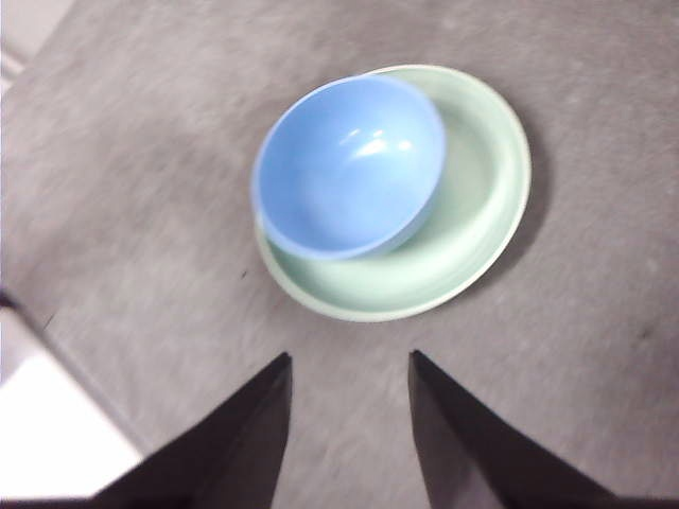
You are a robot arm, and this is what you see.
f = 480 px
Q1. Tell me which way, left or right, the TCP should go for the green plate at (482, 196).
A1. Right.

Q2. What is the remaining forward travel for the fingers to reach the green plate?
A2. 212 mm.

Q3. Along the gripper's pointing direction, would the blue bowl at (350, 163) lie beyond a 100 mm advance? Yes or no?
A3. Yes.

